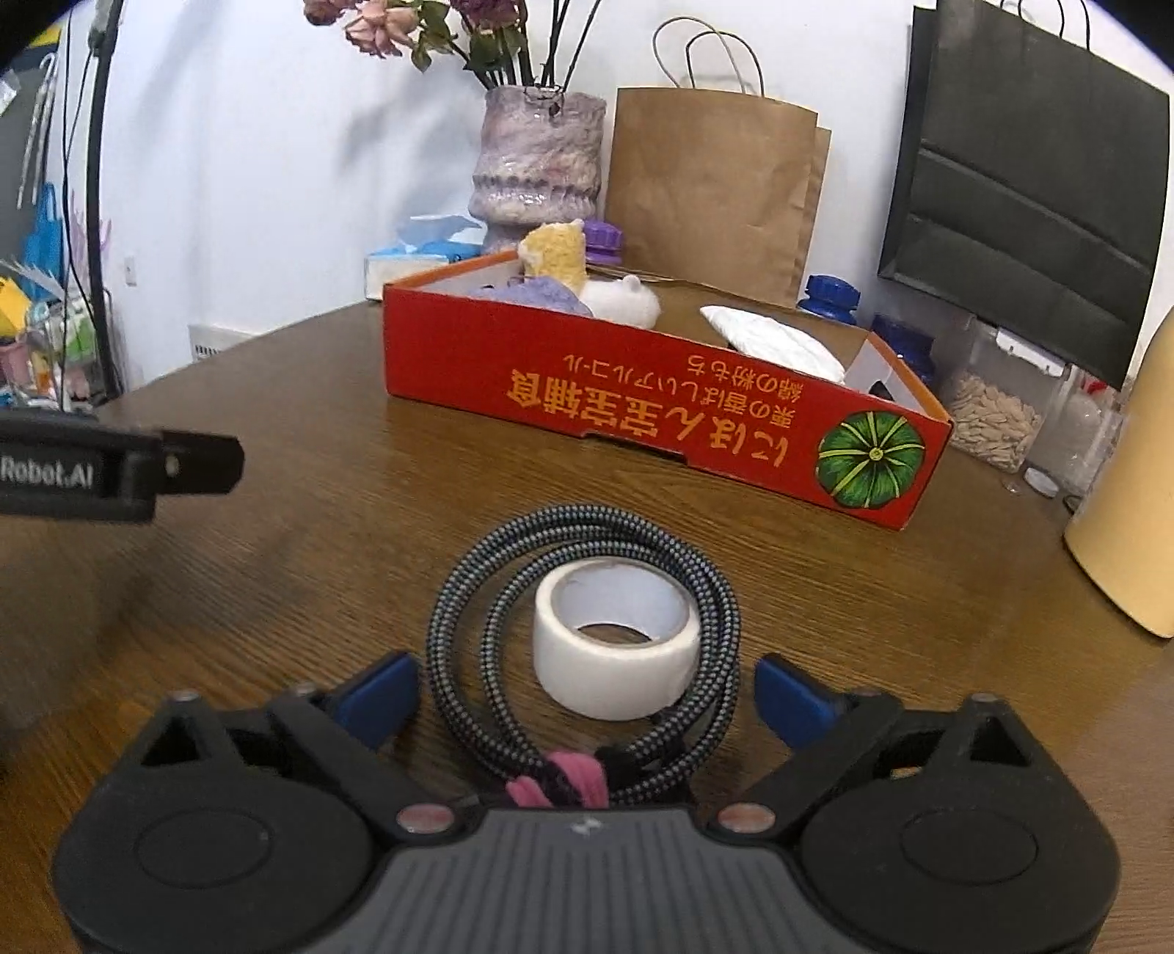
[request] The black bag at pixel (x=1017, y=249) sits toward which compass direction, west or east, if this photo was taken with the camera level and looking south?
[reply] west
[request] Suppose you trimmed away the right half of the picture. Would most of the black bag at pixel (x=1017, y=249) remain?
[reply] no
